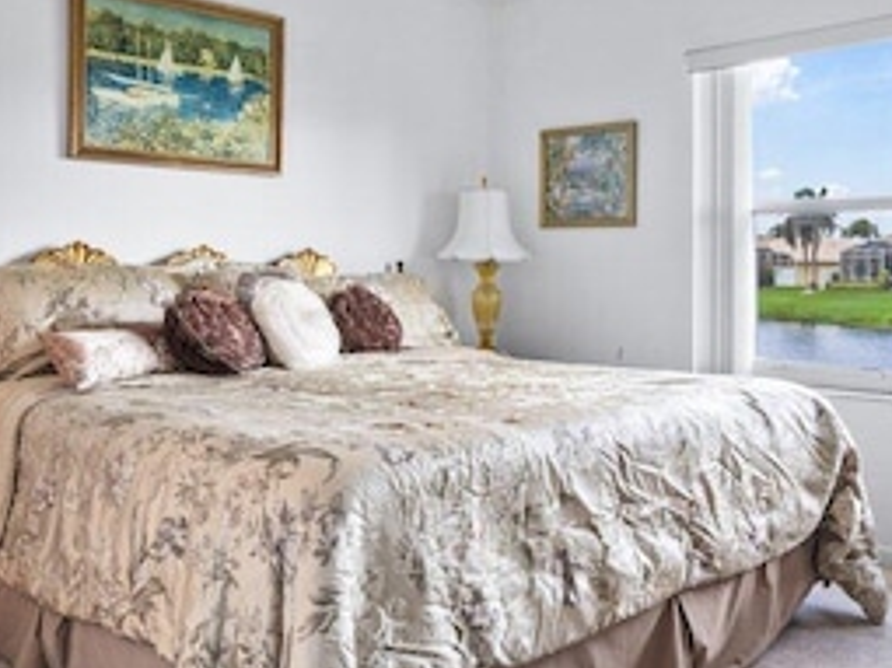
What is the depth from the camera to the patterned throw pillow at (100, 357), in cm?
298.6
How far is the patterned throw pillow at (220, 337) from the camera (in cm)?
318.2
